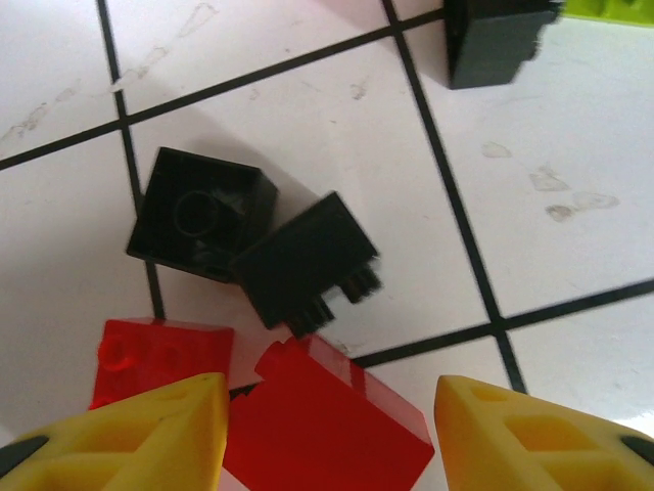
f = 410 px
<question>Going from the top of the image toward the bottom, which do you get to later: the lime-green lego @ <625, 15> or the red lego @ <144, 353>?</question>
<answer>The red lego.</answer>
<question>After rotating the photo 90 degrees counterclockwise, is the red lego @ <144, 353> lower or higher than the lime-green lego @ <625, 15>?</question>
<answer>Lower.</answer>
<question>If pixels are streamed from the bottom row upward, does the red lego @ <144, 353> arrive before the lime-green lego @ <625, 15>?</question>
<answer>Yes.</answer>
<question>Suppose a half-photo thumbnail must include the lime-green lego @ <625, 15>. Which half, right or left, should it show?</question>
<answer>Right.</answer>
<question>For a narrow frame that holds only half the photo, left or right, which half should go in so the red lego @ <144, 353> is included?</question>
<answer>Left.</answer>
